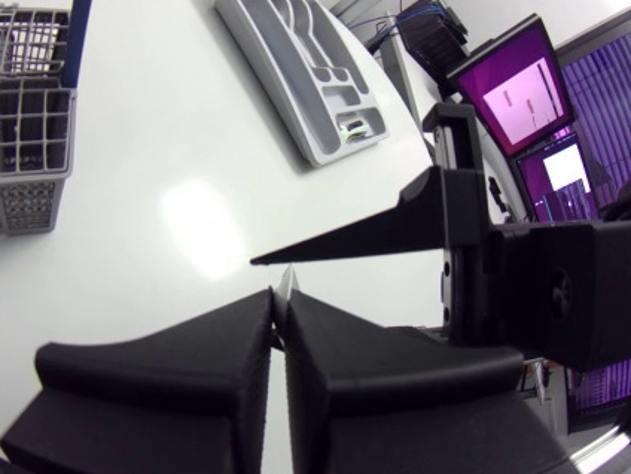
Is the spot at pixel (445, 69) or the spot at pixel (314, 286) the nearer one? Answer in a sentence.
The spot at pixel (314, 286) is closer to the camera.

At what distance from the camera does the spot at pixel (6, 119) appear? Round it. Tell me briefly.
5 inches from the camera.

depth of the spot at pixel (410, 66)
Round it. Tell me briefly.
Looks like 44 inches.

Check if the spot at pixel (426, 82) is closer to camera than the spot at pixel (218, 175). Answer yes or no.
No.

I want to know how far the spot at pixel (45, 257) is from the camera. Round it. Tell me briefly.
Estimated at 9 inches.

